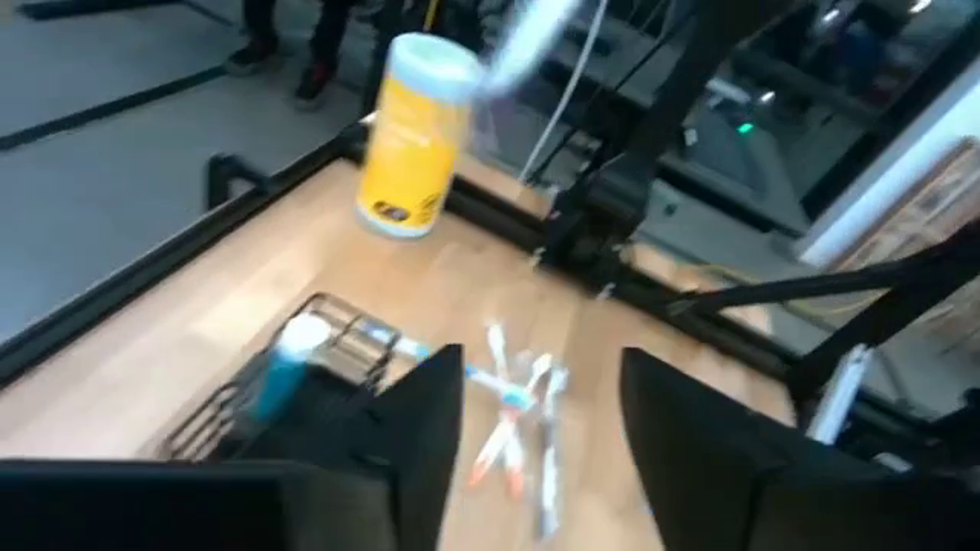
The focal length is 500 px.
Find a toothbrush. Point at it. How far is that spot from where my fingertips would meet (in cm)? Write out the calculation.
Where the fingertips would meet: at (540, 367), depth ~ 11.0 cm
Toothbrush: at (303, 334), depth ~ 29.8 cm
Forward = object depth - fingertip depth = 29.8 - 11.0 = 18.8 cm
Right of the fingertips ~ -12.5 cm
Down from the fingertips ~ 1.3 cm
Distance = sqrt(forward**2 + right**2 + down**2) = sqrt(18.8**2 + (-12.5)**2 + 1.3**2) = 22.6 cm
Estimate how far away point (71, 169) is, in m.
1.576
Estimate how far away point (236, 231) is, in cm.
52.6
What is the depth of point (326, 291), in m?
0.515
